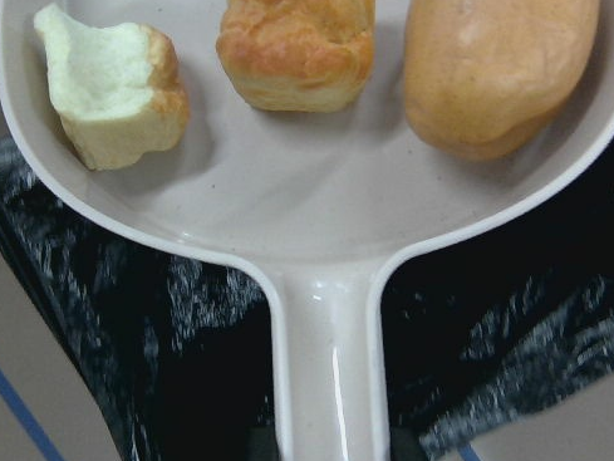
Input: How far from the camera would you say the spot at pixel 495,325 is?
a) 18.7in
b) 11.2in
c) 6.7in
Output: b
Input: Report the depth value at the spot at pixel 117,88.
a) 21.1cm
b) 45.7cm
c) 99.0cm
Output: a
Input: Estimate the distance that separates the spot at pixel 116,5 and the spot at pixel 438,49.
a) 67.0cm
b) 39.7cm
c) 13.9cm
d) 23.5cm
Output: c
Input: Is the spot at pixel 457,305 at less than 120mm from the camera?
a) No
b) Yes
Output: a
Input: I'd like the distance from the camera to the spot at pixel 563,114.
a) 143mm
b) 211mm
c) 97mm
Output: b
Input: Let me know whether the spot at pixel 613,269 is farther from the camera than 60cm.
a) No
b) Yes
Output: a
